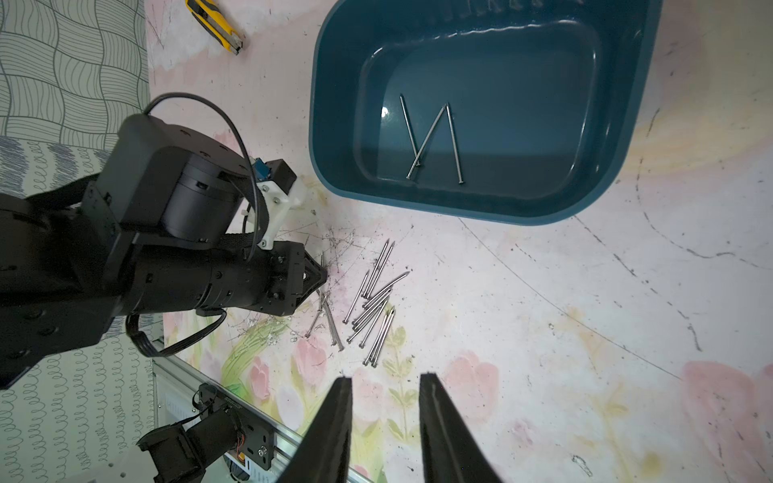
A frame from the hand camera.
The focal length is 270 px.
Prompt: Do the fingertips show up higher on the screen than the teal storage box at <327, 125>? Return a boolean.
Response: False.

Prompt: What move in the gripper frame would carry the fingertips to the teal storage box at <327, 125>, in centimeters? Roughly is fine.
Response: Go 6 centimeters left, 6 centimeters up and 23 centimeters forward.

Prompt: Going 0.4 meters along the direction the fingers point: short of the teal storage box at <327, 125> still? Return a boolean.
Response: false

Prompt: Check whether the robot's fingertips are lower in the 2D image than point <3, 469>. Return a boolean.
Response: False.

